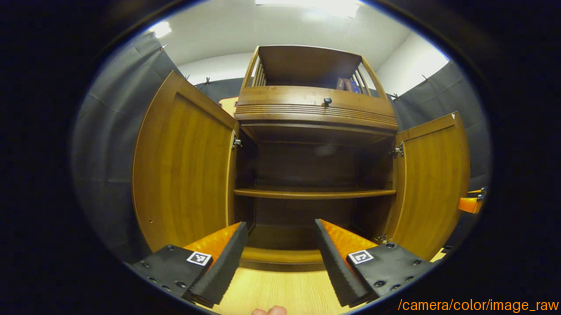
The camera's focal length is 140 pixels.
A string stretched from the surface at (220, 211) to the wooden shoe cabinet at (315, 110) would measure 0.43m.
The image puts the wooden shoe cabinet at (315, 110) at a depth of 0.40m.
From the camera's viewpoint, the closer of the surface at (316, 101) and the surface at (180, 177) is the surface at (180, 177).
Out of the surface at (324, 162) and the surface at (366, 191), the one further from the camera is the surface at (324, 162).
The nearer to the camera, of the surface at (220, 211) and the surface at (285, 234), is the surface at (220, 211).
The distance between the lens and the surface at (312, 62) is 0.63m.
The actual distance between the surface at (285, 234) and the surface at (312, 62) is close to 1.11m.
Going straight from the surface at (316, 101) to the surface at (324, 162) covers 0.41m.
